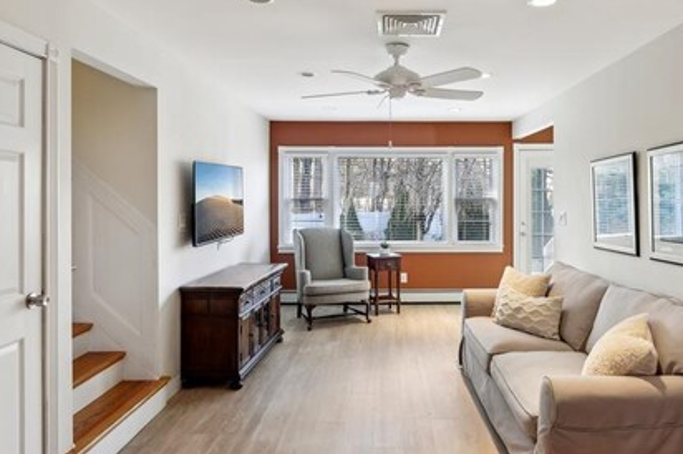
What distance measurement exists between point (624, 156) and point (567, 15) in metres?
1.23

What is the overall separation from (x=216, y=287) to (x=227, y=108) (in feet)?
6.59

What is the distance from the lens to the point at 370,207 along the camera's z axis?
7.07 metres

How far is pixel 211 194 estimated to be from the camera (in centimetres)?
449

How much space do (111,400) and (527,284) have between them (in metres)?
3.05

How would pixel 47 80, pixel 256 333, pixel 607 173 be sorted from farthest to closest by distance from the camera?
pixel 256 333, pixel 607 173, pixel 47 80

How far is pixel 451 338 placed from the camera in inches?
210

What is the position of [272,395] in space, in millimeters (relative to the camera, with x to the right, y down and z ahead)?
(-496, 1252, 3974)

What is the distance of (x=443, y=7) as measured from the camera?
269 cm

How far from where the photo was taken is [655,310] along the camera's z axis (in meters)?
2.67

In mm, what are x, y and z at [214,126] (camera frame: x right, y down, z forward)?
(-1152, -933, 4840)

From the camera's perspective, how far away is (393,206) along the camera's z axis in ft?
23.2

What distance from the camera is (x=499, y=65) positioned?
3859 mm

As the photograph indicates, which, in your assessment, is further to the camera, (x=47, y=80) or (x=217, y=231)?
(x=217, y=231)

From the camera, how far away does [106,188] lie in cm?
368

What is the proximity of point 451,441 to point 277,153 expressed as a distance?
4835 mm

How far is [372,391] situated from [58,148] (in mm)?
2654

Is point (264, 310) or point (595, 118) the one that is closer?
point (595, 118)

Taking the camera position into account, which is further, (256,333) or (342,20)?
(256,333)

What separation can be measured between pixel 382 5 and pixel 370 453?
8.26ft

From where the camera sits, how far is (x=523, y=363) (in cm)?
302

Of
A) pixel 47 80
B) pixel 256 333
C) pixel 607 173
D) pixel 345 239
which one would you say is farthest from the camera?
pixel 345 239

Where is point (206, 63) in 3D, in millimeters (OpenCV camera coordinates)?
(-1045, -1287, 4095)
